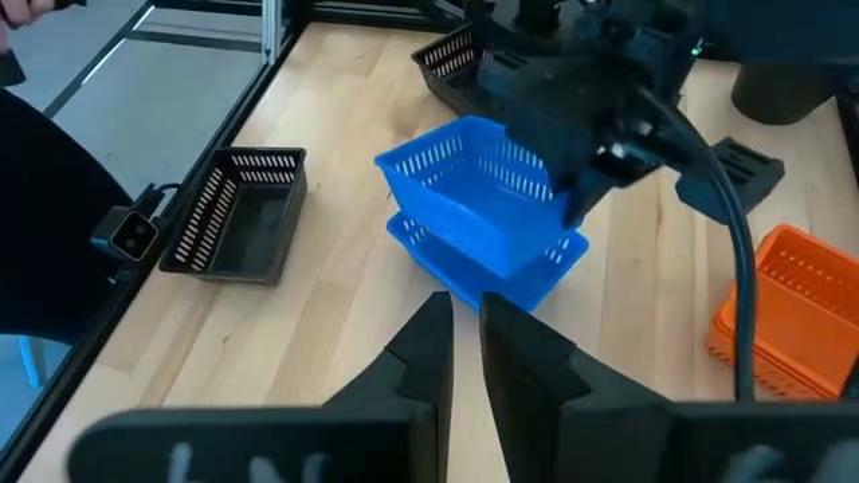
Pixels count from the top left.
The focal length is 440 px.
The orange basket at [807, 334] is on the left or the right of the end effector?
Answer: Right, as far as I can tell.
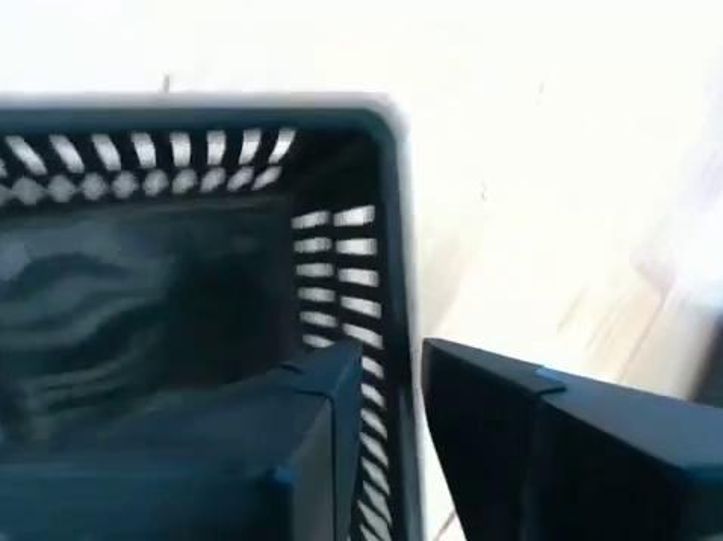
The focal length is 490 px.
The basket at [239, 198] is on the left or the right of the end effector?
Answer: Left, as far as I can tell.
